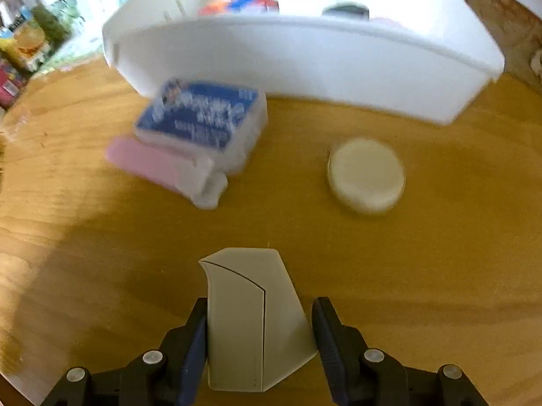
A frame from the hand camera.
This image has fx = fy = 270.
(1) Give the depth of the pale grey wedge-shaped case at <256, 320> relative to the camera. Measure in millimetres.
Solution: 102
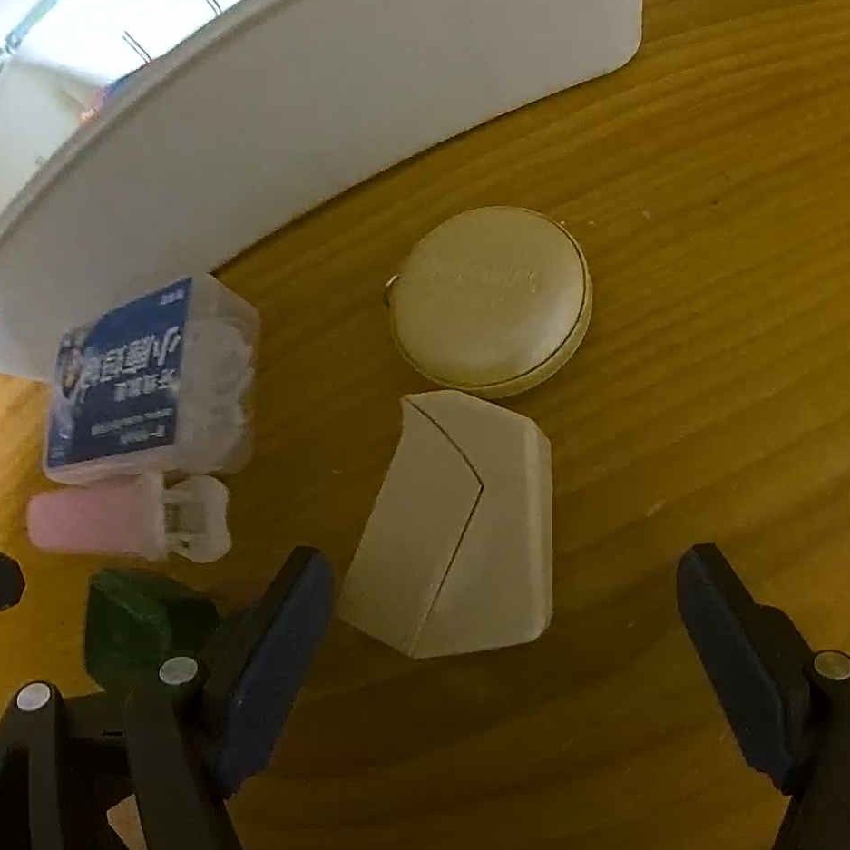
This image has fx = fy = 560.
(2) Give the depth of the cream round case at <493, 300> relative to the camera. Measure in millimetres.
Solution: 138
